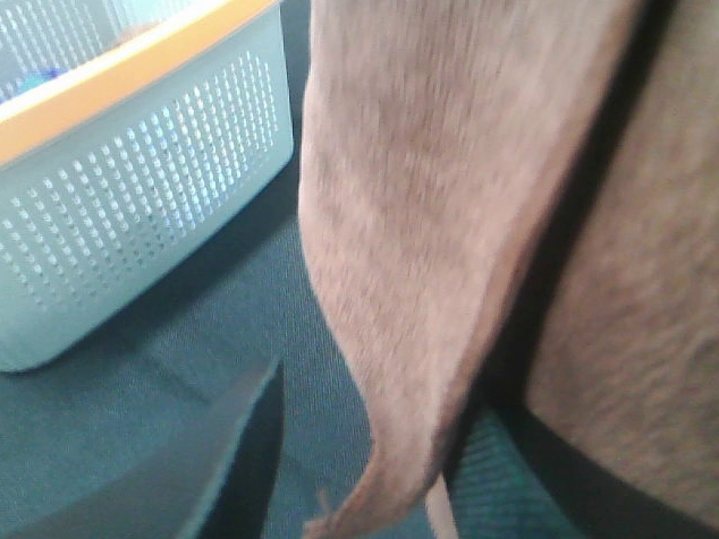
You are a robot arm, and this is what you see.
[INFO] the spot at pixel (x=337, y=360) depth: 38.9 cm
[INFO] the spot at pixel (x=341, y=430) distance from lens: 35.5 cm
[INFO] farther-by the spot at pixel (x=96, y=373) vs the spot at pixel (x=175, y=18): 5.1 cm
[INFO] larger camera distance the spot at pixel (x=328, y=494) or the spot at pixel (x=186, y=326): The spot at pixel (x=186, y=326)
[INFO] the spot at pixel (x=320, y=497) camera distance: 32.8 cm
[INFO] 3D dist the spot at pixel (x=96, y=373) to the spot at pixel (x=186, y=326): 6.4 cm
